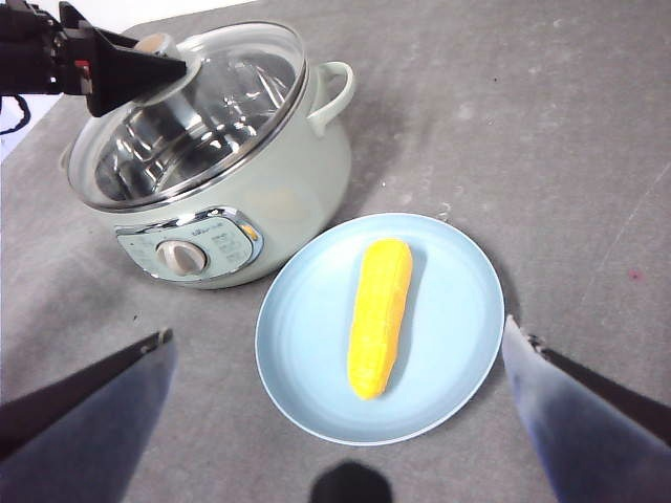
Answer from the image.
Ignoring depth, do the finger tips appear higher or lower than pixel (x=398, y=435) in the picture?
higher
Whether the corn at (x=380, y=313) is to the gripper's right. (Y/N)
Y
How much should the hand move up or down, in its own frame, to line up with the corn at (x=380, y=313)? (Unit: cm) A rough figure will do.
10 cm down
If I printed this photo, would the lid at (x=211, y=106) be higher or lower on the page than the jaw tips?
higher
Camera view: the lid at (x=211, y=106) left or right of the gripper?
left
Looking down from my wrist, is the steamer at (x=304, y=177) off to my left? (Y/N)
Y
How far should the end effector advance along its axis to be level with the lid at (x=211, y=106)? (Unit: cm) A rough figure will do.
42 cm
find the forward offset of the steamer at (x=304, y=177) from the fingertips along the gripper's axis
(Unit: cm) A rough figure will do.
28 cm
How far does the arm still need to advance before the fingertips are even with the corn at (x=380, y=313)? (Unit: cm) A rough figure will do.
19 cm
